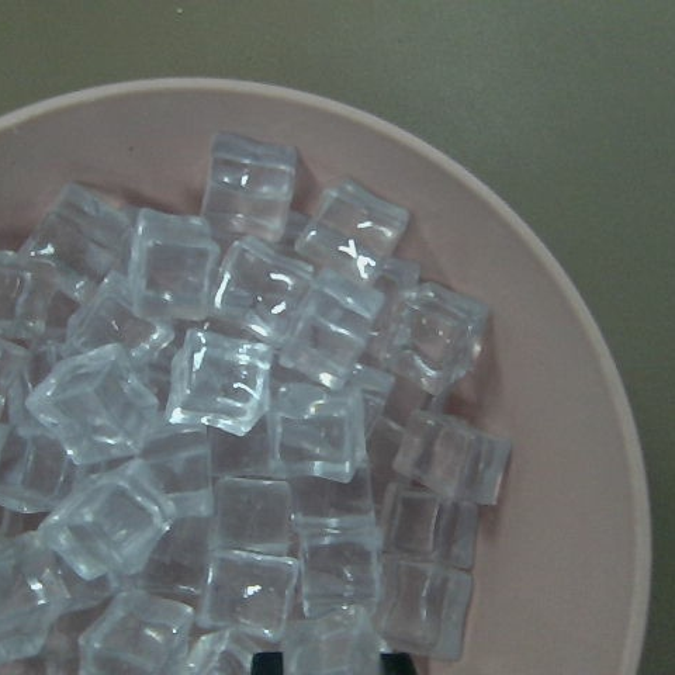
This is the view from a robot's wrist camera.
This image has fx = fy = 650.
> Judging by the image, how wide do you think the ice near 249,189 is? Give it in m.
About 0.024 m.
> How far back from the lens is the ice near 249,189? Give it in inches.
About 7.1 in.
